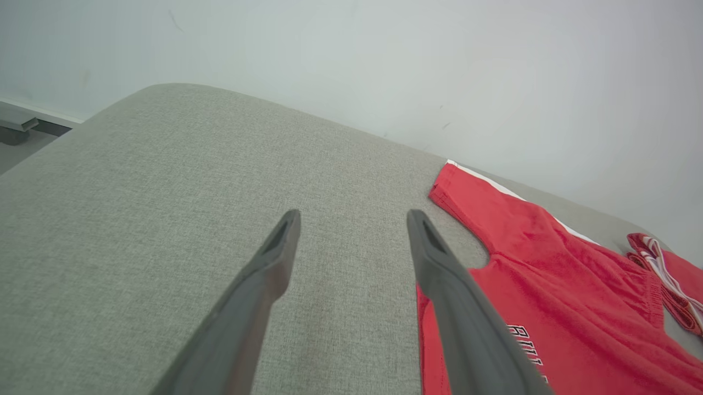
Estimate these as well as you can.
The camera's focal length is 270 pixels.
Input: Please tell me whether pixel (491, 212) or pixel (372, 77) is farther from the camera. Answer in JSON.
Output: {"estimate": "pixel (372, 77)"}
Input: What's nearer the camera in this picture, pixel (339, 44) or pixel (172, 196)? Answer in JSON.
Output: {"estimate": "pixel (172, 196)"}
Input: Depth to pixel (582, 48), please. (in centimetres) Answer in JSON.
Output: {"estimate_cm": 49.1}
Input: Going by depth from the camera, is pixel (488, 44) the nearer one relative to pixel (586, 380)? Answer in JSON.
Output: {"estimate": false}
